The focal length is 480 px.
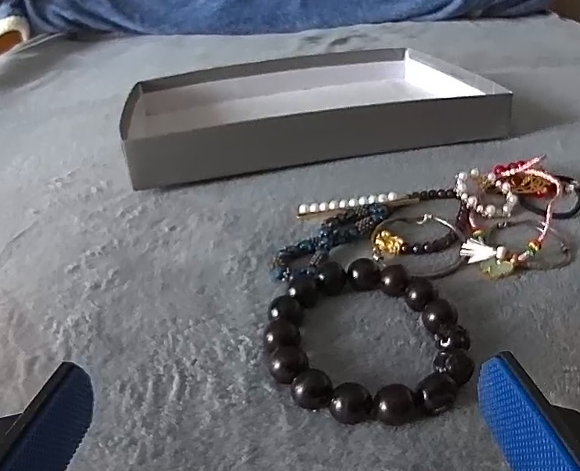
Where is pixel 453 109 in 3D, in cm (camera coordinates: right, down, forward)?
(11.8, -9.1, 32.7)

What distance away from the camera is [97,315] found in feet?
0.687

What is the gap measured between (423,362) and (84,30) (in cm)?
103.6

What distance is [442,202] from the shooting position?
10.90 inches

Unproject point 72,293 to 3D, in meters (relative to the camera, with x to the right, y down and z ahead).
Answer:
(-0.109, 0.029, 0.224)

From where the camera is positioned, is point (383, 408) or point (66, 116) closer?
point (383, 408)

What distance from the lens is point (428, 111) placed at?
0.323 meters

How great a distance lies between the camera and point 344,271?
0.214 meters

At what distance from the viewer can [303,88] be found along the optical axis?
18.90 inches

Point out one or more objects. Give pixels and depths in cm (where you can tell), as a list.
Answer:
- large black bead bracelet (366,339)
- grey bed cover (53,261): 24.9 cm
- empty shallow grey box (319,148): 31.9 cm

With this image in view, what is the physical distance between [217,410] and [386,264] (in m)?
0.111

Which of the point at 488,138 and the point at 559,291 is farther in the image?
the point at 488,138

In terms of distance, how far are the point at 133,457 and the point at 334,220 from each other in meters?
0.156

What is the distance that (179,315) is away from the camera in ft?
0.681

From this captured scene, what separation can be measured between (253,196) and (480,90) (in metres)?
0.231

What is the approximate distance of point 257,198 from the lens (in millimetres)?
293

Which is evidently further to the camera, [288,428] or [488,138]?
[488,138]

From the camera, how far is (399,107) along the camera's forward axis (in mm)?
315
